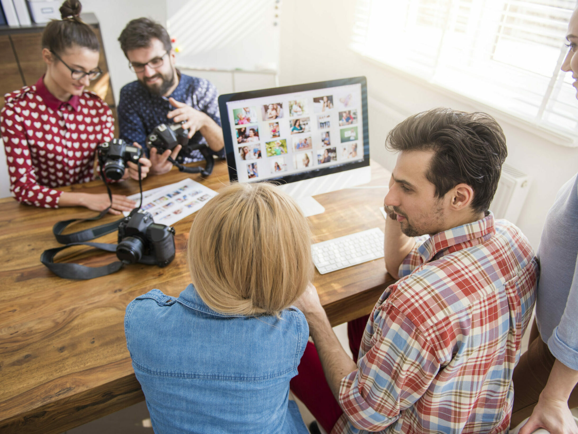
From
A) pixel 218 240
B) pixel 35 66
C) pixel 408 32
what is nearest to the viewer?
pixel 218 240

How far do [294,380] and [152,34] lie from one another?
1683mm

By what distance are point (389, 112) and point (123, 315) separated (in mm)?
1924

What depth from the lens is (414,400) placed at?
0.84 metres

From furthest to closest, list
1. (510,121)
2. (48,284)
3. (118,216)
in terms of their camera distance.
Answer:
(510,121) → (118,216) → (48,284)

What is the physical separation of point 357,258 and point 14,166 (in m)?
1.37

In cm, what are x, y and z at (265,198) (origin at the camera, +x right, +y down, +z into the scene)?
(-5, -4, 77)

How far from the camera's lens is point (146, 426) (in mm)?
1519

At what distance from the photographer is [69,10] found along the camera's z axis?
152 centimetres

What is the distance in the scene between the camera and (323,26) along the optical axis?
2.90m

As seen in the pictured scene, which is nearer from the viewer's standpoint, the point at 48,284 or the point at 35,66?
the point at 48,284

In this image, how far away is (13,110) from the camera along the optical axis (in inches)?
58.0

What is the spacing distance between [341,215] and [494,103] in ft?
3.32

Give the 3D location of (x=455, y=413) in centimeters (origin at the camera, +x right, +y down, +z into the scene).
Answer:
(39, 45, 85)

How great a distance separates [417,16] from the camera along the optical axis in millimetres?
2240

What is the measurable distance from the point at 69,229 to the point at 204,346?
0.87 meters

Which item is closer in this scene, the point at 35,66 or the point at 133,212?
the point at 133,212

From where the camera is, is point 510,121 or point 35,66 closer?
point 510,121

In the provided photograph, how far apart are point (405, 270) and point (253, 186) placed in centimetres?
57

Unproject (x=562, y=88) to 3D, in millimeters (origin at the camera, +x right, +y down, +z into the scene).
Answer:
(1147, -538, 1549)

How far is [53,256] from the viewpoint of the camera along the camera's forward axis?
118 cm

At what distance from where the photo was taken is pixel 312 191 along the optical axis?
1.44 metres

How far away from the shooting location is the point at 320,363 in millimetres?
1092
